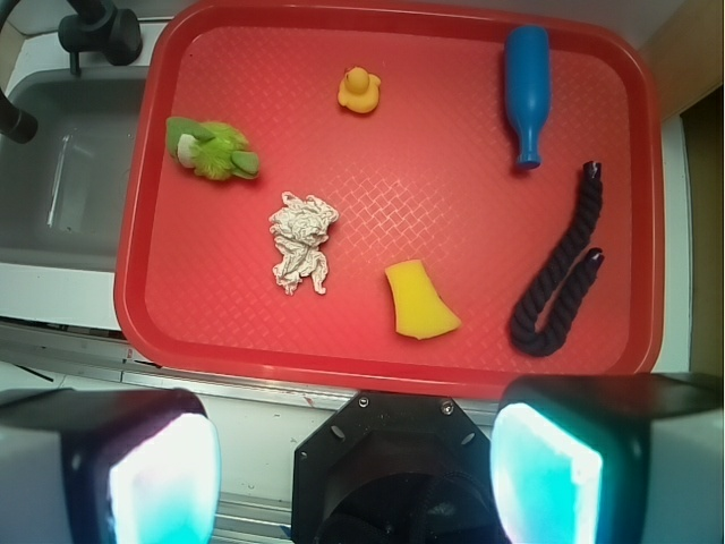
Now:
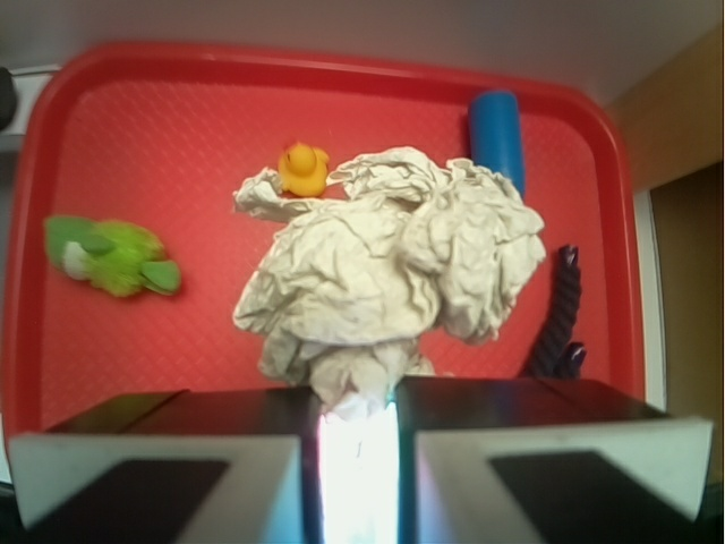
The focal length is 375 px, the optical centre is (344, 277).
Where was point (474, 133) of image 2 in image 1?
[507, 63]
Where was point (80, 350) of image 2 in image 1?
[183, 223]
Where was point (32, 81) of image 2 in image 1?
[154, 26]
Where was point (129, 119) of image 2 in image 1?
[228, 55]
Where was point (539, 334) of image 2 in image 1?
[561, 240]
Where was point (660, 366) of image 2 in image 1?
[687, 288]
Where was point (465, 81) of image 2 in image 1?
[501, 20]
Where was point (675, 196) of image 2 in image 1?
[704, 127]
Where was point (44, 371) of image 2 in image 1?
[155, 237]
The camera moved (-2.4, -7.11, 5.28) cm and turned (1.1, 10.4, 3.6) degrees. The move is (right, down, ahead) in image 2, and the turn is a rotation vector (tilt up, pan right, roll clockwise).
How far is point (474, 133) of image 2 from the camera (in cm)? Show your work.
Same point in image 1: (507, 63)
Lens distortion: too large to triangulate
Estimated depth ≈ 25.0 cm
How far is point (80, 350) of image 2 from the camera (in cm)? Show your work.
Same point in image 1: (183, 223)
Lens distortion: too large to triangulate
Estimated depth ≈ 21.3 cm
